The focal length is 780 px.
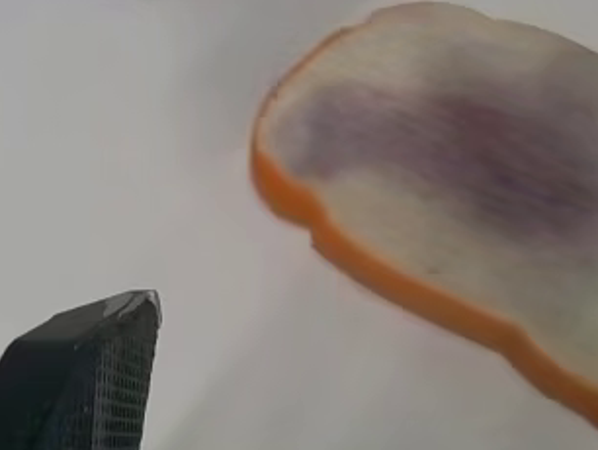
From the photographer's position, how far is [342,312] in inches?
7.44

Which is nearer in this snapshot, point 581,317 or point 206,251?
point 581,317

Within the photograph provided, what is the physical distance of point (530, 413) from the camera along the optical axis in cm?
16.8

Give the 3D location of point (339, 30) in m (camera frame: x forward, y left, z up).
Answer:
(0.260, -0.014, 0.065)

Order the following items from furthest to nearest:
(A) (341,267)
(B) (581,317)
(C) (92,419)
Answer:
1. (A) (341,267)
2. (B) (581,317)
3. (C) (92,419)

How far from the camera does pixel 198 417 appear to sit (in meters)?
0.174

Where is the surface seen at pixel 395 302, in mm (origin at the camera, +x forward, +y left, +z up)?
(188, -24, -19)

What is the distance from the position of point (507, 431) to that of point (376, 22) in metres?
0.132

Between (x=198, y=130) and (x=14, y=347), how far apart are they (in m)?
0.160

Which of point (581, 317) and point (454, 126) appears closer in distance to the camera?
point (581, 317)

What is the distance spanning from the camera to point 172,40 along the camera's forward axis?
263 millimetres

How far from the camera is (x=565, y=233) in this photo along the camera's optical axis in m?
0.183

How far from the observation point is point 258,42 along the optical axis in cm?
25.9

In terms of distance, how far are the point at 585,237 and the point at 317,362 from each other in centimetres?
7.1

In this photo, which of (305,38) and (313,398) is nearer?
(313,398)

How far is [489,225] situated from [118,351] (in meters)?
0.119

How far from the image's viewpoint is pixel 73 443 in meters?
0.073

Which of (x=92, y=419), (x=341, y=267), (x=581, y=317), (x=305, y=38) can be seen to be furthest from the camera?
(x=305, y=38)

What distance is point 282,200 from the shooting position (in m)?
0.205

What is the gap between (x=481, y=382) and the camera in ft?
0.568

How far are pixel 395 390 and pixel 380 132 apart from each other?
72 mm

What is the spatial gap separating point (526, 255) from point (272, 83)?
0.338 ft

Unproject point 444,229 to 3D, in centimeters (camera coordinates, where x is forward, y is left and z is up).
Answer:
(18.7, -3.6, -0.1)
